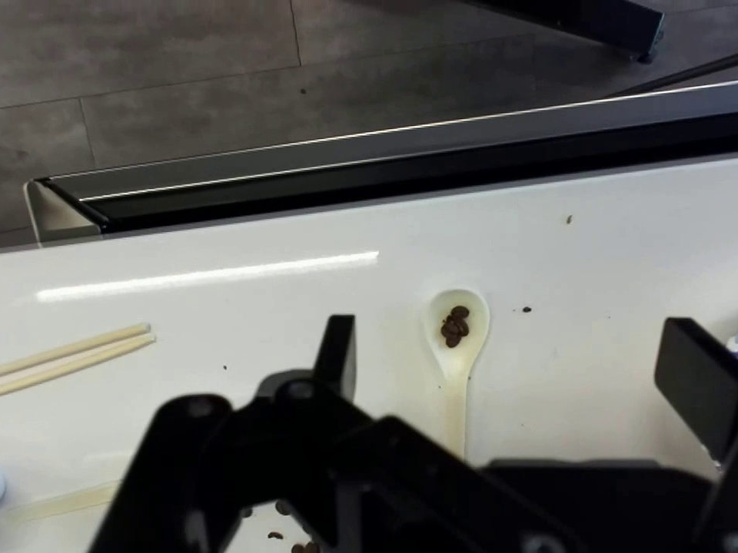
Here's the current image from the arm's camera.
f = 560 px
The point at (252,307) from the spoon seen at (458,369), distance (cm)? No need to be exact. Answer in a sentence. Measured point to point, the point at (252,307) and the spoon seen at (458,369) are 12 centimetres apart.
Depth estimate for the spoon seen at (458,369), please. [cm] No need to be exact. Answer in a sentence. Measured from the camera, the spoon seen at (458,369) is 32 centimetres away.
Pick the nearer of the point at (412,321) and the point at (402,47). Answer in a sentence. Depth-wise, of the point at (412,321) and the point at (402,47), the nearer is the point at (412,321).
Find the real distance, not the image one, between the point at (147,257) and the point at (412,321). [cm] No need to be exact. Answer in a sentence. The distance separating the point at (147,257) and the point at (412,321) is roughly 16 centimetres.
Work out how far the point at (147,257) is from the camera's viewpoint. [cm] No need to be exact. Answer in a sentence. The distance from the camera to the point at (147,257) is 33 centimetres.
